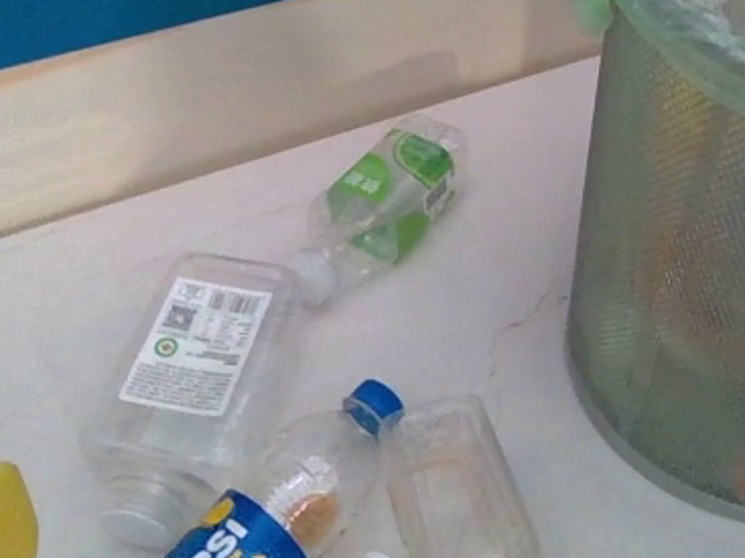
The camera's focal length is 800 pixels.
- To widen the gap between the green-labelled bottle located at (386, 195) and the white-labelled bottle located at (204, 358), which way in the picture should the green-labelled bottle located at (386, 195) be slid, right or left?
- Right.
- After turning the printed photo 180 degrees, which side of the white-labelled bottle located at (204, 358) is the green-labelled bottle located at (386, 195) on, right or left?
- Left.
